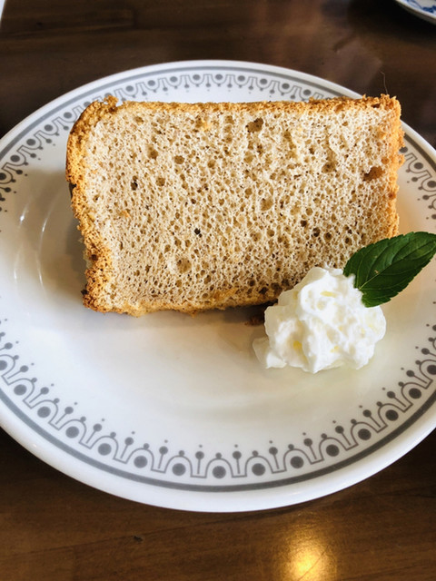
Input: How wide is the dollop of whipped cream at column 321, row 325 from the gripper's point of view?
Output: Roughly 4.3 cm
Input: What's the camera's distance to the dollop of whipped cream at column 321, row 325?
Output: Roughly 20.9 cm
